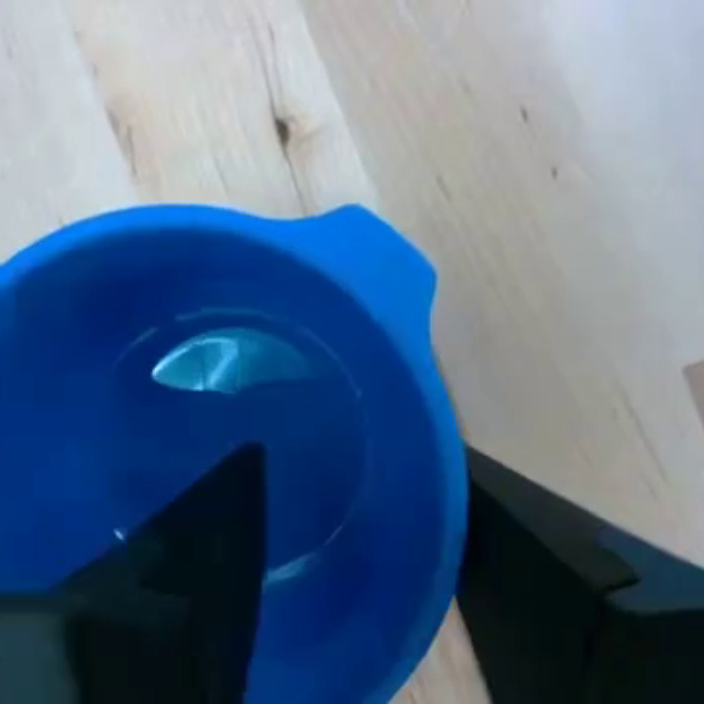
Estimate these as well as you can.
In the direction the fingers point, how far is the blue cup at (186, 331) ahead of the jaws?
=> Looks like 0.9 inches.
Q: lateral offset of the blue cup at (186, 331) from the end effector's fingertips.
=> Best guess: 1.2 inches to the left.
